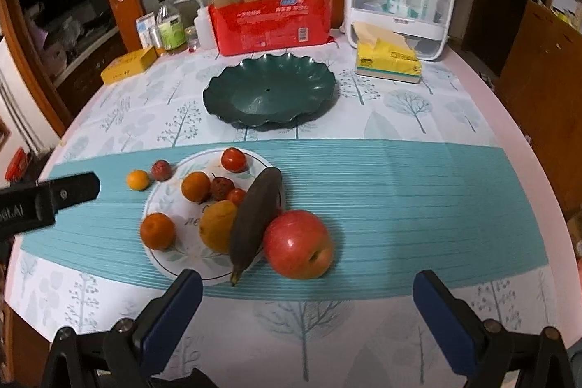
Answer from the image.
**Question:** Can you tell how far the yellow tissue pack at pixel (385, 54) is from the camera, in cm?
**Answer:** approx. 42.9 cm

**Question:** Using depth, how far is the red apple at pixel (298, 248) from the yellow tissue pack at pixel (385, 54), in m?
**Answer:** approx. 0.427 m

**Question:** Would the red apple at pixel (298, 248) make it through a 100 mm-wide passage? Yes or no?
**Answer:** yes

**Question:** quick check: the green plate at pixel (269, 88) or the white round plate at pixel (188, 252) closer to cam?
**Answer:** the white round plate

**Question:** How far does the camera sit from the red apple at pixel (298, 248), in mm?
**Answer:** approx. 216 mm

